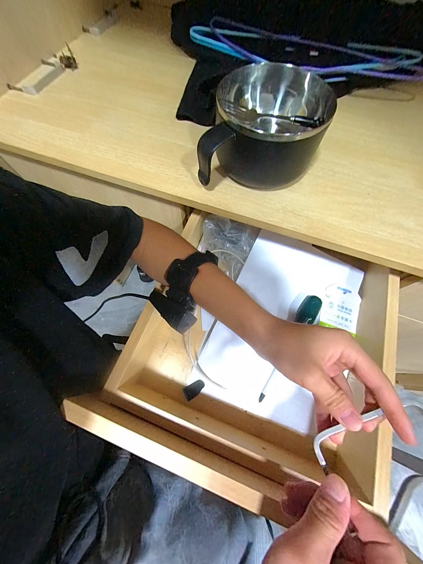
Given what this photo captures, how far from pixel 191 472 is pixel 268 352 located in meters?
0.143

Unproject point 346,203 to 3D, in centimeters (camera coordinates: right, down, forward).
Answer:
(19.9, -11.6, 30.7)

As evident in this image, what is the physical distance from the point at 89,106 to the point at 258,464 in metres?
0.623

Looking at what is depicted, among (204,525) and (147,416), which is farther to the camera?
(204,525)

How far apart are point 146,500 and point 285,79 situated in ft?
2.056

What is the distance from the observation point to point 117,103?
1.278 ft

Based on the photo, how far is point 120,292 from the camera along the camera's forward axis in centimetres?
103.0

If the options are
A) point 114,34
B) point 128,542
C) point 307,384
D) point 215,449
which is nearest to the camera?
point 307,384

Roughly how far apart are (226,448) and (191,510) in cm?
14.2

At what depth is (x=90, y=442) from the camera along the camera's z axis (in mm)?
318

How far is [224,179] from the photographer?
31.9 centimetres

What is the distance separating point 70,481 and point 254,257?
1.401 feet

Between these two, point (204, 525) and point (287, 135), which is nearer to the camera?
point (287, 135)

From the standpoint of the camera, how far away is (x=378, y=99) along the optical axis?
16.13 inches

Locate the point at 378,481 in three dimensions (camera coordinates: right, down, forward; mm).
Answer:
(187, 223, 232)

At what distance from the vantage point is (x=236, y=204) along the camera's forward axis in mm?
304

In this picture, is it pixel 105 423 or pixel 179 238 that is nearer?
pixel 105 423

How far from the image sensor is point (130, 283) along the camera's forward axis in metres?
1.031

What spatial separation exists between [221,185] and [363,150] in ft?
0.844

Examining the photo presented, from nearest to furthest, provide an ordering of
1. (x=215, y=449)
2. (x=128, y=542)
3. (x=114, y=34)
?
(x=215, y=449) → (x=128, y=542) → (x=114, y=34)

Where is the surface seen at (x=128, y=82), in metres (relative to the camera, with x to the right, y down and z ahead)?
(-0.171, -0.413, 0.432)

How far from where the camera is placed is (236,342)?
359 mm

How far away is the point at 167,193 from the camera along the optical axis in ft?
1.026
